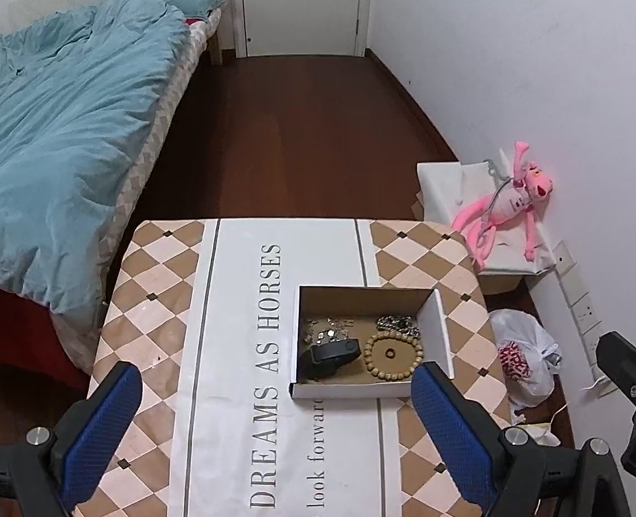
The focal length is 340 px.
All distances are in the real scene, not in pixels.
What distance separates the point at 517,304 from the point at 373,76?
5.620 ft

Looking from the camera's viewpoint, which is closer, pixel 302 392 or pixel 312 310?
pixel 302 392

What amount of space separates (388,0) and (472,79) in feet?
3.428

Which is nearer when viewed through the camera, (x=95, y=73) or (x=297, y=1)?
(x=95, y=73)

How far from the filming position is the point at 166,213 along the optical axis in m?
1.130

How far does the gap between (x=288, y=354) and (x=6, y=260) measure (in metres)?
0.417

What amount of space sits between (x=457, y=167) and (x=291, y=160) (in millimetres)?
663

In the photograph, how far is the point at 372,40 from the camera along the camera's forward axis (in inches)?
81.38

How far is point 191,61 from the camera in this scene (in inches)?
43.08

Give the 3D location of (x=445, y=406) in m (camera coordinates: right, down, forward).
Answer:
(0.039, 0.043, 0.090)

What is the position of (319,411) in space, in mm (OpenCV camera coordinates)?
(6, 182, 378)

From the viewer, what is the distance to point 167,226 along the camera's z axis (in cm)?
52.8

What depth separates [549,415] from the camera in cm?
77.4

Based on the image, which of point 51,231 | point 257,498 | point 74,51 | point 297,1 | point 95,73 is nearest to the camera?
point 257,498

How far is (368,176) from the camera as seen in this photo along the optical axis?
1.342 m

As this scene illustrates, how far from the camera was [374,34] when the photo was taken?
1992 mm

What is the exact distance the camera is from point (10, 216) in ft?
1.086

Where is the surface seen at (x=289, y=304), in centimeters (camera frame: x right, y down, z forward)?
(-3.9, 6.3, 46.3)

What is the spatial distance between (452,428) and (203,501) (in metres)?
0.347

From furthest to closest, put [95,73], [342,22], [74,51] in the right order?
[342,22] > [74,51] > [95,73]

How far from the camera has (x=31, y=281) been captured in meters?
0.349

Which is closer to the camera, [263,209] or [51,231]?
[51,231]

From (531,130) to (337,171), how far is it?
76.6 centimetres
